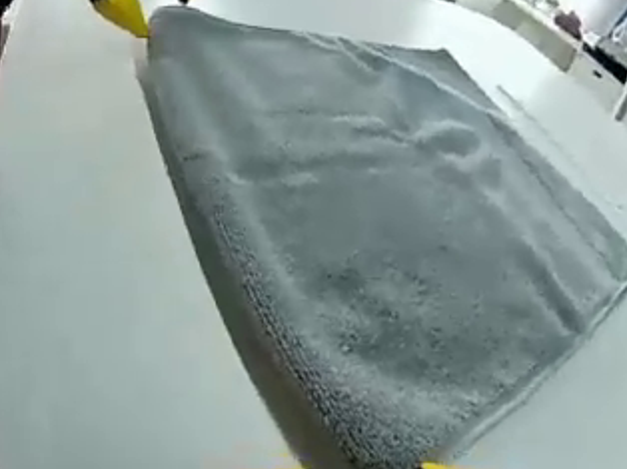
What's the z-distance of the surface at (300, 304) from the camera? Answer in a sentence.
The depth is 0.172 m.
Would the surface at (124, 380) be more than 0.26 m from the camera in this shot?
no
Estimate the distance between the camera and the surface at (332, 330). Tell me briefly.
Roughly 0.168 m.
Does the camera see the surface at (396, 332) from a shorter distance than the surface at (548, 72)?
yes
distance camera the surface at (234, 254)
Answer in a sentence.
The depth is 0.179 m.
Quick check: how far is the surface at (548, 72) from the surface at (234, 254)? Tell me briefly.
About 0.914 m, straight-line.
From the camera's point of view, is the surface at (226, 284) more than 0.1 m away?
yes
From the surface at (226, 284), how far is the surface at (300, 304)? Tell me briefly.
0.032 m or so.
